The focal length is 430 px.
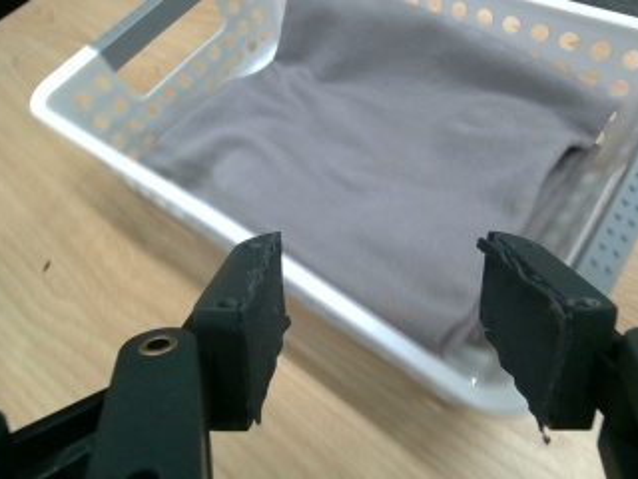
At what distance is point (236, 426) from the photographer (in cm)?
7.6

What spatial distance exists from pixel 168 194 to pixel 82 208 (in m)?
0.139

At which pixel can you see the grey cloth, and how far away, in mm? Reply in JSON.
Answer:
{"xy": [395, 140], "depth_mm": 228}

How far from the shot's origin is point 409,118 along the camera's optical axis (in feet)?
0.757

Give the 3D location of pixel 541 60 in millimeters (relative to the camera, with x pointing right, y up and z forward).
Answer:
(108, 87, 202)

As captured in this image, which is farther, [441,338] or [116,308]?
[116,308]

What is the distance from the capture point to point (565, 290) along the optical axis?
0.234 ft

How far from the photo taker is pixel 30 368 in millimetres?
238

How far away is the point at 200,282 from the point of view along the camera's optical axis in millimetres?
240

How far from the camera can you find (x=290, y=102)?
0.854ft

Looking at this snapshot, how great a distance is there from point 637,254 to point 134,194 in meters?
0.284

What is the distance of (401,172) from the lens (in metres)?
0.219

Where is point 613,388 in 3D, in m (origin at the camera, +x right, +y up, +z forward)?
(0.047, -0.024, 0.065)

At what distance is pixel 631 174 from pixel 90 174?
30.5 cm

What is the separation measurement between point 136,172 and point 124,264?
9.0 cm

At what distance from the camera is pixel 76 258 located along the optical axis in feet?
0.878

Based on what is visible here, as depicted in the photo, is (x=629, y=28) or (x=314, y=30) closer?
(x=629, y=28)

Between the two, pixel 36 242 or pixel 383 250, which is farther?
pixel 36 242
